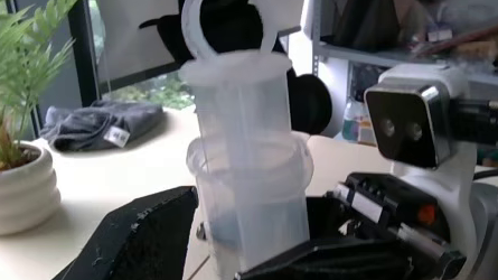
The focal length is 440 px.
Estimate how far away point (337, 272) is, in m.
0.169
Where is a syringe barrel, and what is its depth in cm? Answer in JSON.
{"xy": [251, 167], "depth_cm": 16.3}
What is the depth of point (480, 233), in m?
0.231
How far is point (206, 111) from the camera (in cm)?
15.8
